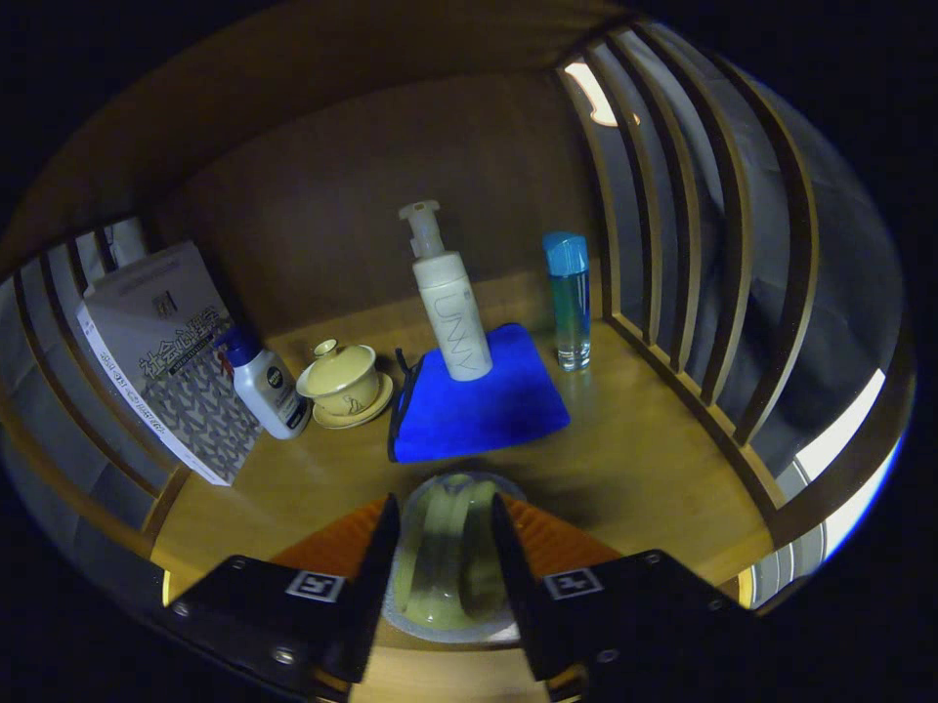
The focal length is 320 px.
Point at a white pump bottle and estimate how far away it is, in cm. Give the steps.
Position in the image: (451, 312)
Opposite edges: (421, 299), (469, 282)
Size in pixels = sqrt((469 - 421)^2 + (299 - 282)^2) = 51 px
Real size: about 4.3 cm
Depth = focal length * real size / size in pixels = 320 * 4.3 / 51 = 27.0 cm
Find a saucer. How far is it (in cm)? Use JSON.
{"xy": [361, 417], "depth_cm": 28.6}
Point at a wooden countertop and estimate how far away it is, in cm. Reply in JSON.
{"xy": [638, 459], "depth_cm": 18.6}
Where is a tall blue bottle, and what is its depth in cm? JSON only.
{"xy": [570, 298], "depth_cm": 24.7}
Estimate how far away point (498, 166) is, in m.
0.256
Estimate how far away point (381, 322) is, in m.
0.366
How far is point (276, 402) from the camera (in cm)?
27.8
